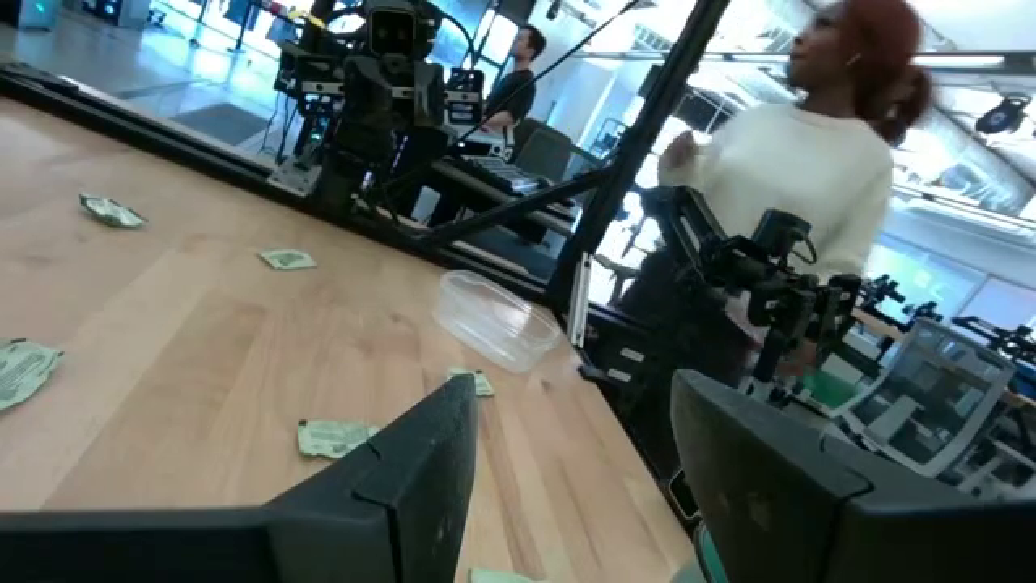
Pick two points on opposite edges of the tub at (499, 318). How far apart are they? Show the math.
Real size ~ 15.5 cm
Edges: (439, 293), (548, 352)
Size in pixels = sqrt((548 - 439)**2 + (352 - 293)**2) = 124 px
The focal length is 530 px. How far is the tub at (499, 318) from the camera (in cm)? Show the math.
Depth = focal length * real size / size in pixels = 530 * 15.5 / 124 = 66.2 cm
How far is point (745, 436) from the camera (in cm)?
7.6
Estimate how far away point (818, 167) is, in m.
0.918
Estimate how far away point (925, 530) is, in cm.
4.7
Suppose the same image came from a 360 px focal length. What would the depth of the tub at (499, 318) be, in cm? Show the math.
Depth = focal length * real size / size in pixels = 360 * 15.5 / 124 = 45.0 cm
